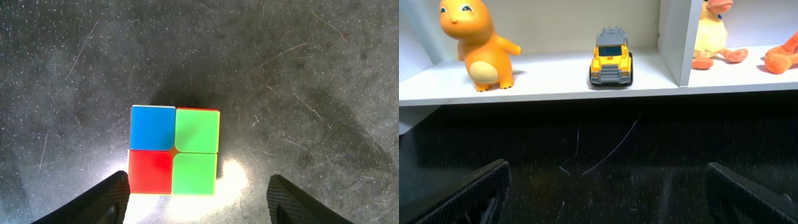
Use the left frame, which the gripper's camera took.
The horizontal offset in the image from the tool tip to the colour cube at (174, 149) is 1.5 cm to the left.
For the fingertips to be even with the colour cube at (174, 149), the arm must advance 2.4 cm.
